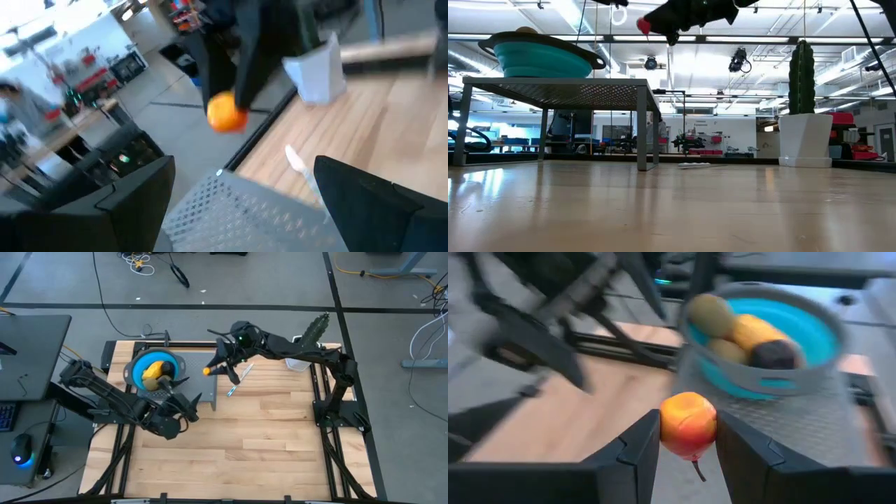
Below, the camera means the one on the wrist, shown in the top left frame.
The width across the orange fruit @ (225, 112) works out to 3 cm.
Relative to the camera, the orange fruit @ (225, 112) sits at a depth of 16 cm.
